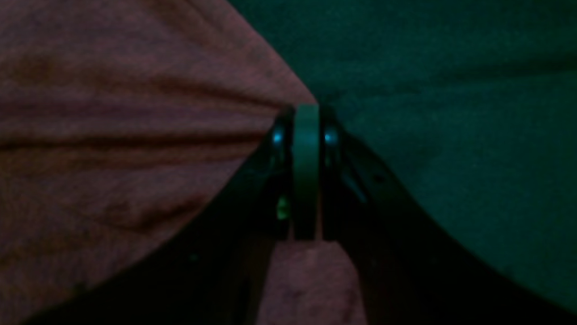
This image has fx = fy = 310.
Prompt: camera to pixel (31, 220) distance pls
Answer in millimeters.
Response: 127 millimeters

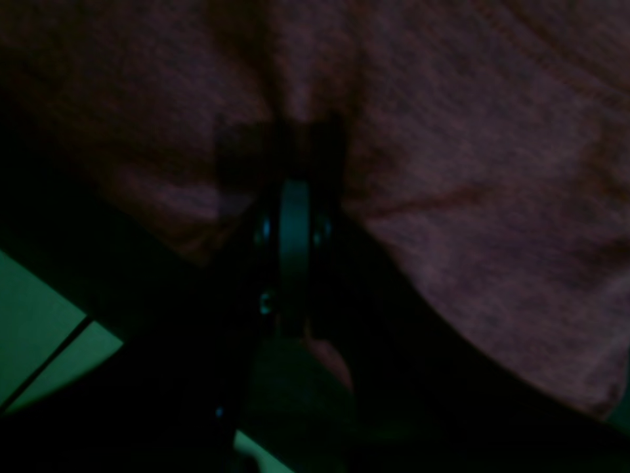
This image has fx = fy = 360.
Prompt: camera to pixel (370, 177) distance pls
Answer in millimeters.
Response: 117 millimeters

